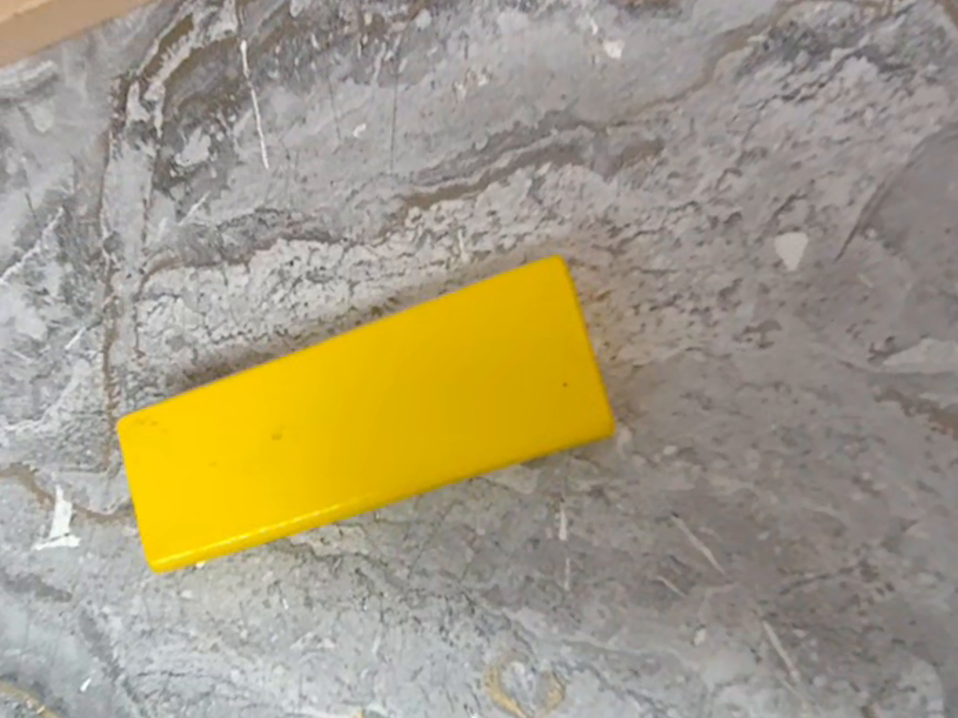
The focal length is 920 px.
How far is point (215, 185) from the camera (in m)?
0.20
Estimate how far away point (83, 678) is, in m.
0.20
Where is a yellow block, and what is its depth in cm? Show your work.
Pixel: (456, 385)
Endpoints: (131, 485), (589, 343)
Apparent size = sqrt((589 - 131)^2 + (485 - 343)^2) = 480 px
Physical size: about 9.1 cm
Depth = focal length * physical size / apparent size = 920 * 9.1 / 480 = 17.4 cm
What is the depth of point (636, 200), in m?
0.17
